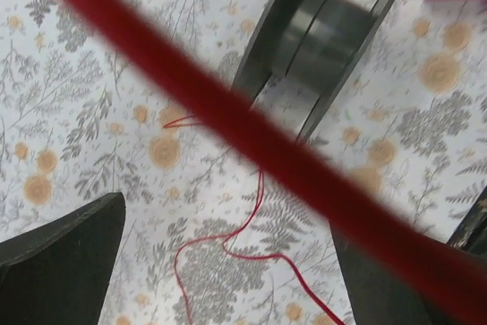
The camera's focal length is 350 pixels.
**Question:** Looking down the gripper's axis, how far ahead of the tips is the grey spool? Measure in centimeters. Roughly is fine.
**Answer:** 16

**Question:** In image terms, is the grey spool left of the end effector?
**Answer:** No.

